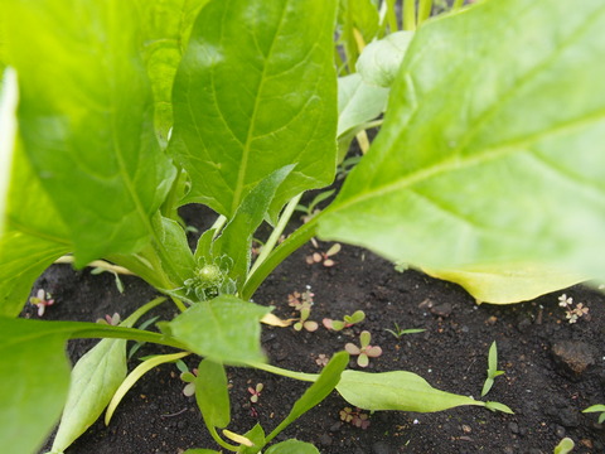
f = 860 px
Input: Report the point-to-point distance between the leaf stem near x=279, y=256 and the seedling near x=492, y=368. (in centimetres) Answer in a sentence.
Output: From the leaf stem near x=279, y=256 to the seedling near x=492, y=368 it is 11.6 centimeters.
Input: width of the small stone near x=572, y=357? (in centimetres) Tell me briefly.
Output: Width-wise, the small stone near x=572, y=357 comes in at 1.5 centimeters.
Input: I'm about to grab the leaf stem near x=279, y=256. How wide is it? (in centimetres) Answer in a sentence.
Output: To grasp the leaf stem near x=279, y=256, the gripper must open about 0.6 centimeters.
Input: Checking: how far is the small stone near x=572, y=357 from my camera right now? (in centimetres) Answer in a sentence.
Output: The distance between the lens and the small stone near x=572, y=357 is 40.1 centimeters.
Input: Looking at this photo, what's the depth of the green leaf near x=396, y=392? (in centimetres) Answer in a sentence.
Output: By my estimate, the green leaf near x=396, y=392 is 36.6 centimeters from the camera.
